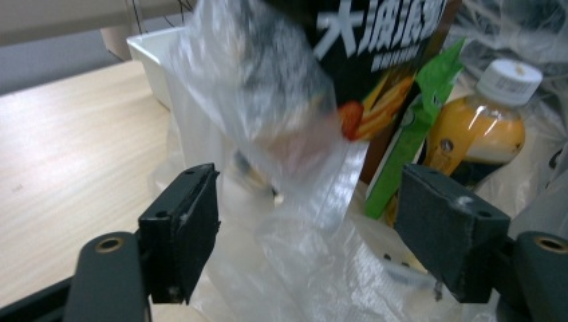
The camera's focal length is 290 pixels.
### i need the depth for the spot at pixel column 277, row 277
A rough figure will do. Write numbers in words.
nine inches

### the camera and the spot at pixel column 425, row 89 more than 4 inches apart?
yes

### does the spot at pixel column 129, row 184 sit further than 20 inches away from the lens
no

